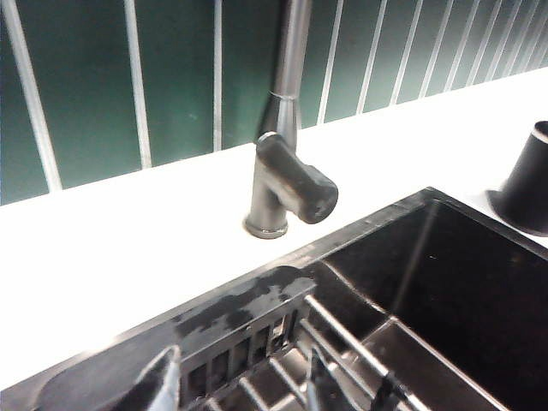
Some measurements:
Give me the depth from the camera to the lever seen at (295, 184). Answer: 29.3 cm or so.
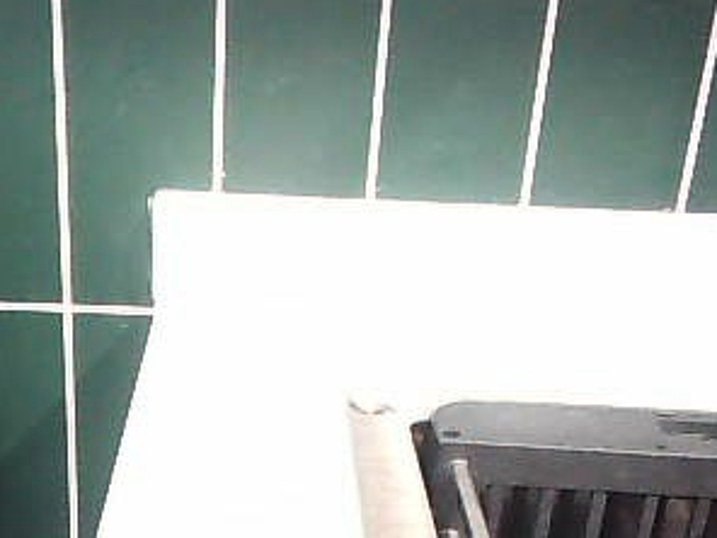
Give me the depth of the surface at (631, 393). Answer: 50.3 cm or so.
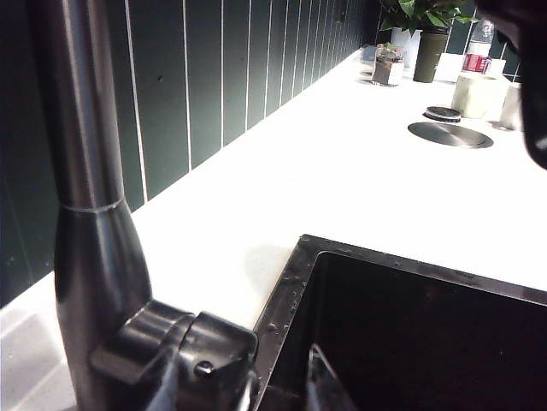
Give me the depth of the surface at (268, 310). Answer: 30.9 cm or so.
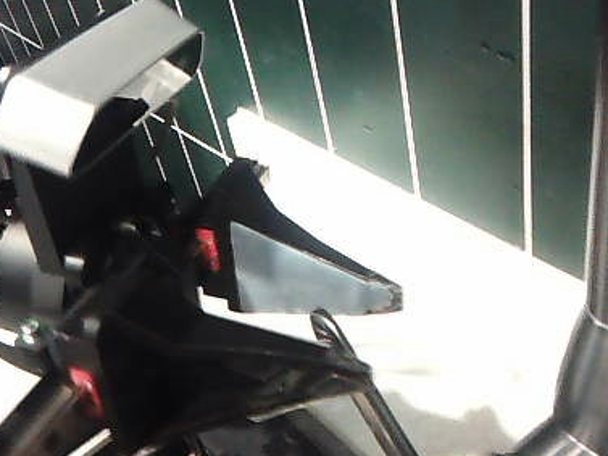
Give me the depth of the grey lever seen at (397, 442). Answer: 24.4 cm or so.
